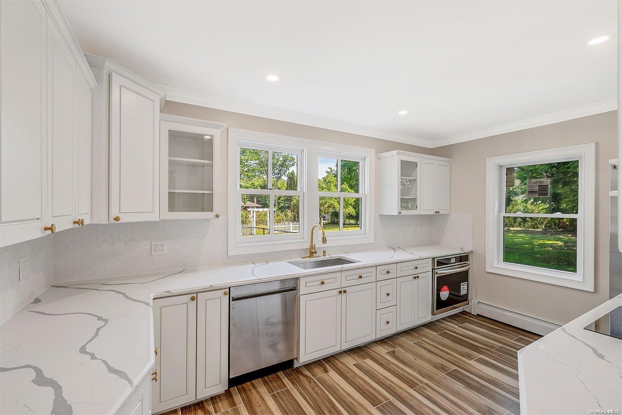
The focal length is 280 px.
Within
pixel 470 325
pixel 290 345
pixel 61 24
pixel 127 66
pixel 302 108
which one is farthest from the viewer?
pixel 470 325

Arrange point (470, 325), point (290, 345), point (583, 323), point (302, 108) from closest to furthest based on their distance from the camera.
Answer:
point (583, 323) → point (290, 345) → point (302, 108) → point (470, 325)

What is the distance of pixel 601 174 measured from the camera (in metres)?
2.90

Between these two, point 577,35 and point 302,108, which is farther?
point 302,108

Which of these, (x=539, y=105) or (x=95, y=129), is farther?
(x=539, y=105)

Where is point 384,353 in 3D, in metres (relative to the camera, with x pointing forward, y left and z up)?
(2.90, -0.75, -1.50)

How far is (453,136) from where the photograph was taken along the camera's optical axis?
4195 millimetres

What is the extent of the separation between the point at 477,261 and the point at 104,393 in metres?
4.29

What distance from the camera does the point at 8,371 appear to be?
0.98 meters

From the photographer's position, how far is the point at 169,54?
1976mm

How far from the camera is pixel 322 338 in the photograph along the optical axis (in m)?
2.71

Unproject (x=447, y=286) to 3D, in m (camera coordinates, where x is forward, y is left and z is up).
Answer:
(3.72, -1.80, -1.04)

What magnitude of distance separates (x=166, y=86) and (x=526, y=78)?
3.03 m

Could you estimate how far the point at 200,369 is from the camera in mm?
2119

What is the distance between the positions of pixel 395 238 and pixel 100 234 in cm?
349

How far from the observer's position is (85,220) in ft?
5.49

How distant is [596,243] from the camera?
2932mm

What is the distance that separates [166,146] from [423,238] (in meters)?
3.83

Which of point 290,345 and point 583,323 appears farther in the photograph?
point 290,345

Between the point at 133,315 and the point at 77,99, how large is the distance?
1180 mm

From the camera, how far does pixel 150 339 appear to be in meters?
1.24

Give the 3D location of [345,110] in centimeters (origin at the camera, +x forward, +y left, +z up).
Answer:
(311, -38, 106)

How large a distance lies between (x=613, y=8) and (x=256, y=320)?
9.69 ft
